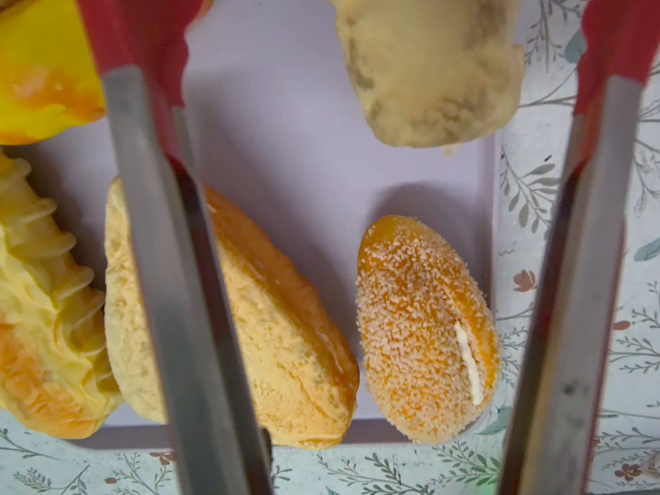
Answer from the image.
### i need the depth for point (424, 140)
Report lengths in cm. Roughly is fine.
13 centimeters.

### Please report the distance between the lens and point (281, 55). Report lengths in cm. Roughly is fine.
17 centimeters.

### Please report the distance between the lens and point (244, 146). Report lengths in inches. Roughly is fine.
8 inches.

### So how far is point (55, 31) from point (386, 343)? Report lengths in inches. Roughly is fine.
6 inches.

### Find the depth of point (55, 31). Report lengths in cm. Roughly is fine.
14 centimeters.

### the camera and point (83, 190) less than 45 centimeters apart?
Yes.

